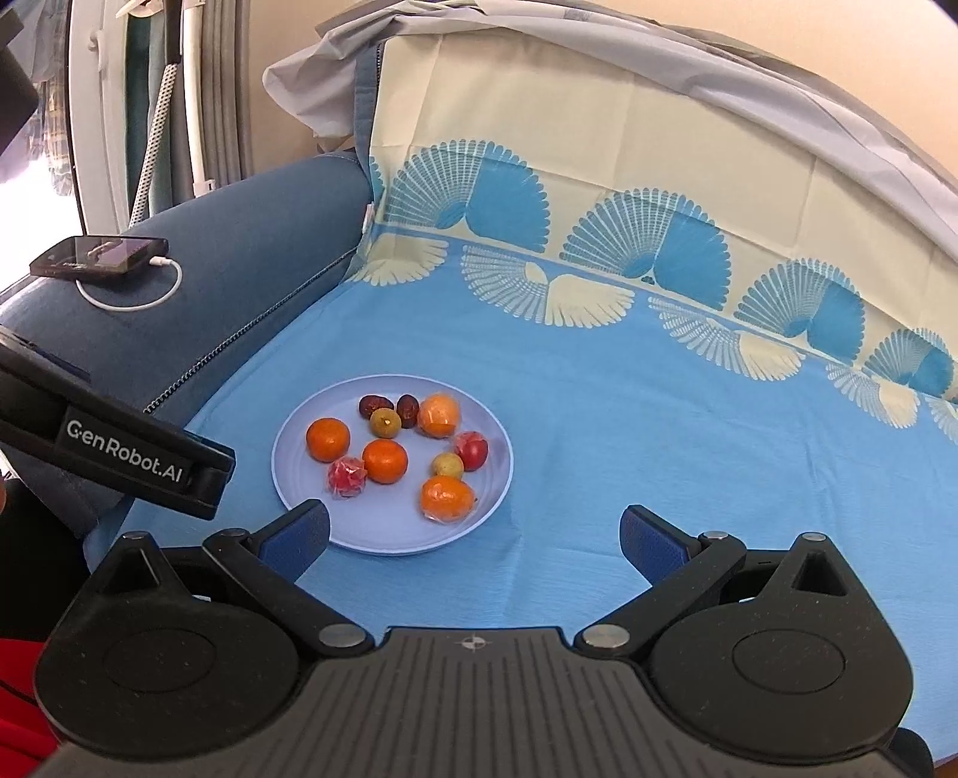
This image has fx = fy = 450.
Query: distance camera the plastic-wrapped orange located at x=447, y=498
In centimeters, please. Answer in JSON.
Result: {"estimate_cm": 32.9}
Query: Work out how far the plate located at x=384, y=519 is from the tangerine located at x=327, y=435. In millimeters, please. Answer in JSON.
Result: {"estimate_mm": 86}
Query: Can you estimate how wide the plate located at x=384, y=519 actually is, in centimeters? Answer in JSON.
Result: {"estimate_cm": 19.9}
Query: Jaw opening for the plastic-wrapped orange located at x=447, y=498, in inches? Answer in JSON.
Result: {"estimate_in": 1.6}
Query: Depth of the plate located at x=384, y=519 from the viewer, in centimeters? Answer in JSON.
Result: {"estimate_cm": 33.3}
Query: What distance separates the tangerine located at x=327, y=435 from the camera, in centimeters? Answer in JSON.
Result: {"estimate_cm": 35.9}
